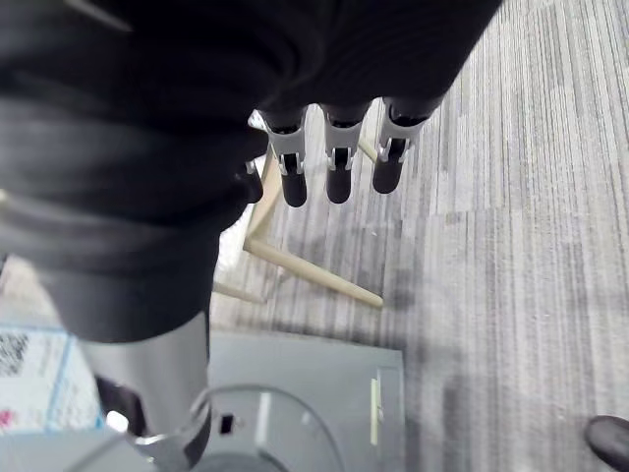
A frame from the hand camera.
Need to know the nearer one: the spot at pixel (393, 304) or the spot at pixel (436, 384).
spot at pixel (436, 384)
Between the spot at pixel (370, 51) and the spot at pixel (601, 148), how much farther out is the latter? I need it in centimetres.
45.9
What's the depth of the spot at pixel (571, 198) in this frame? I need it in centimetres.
53.1
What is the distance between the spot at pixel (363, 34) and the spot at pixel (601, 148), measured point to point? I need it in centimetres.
69.8
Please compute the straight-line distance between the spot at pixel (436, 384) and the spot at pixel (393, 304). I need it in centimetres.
16.1
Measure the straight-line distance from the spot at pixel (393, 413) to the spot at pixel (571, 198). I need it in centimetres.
47.5
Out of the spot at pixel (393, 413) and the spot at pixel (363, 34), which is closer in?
spot at pixel (363, 34)
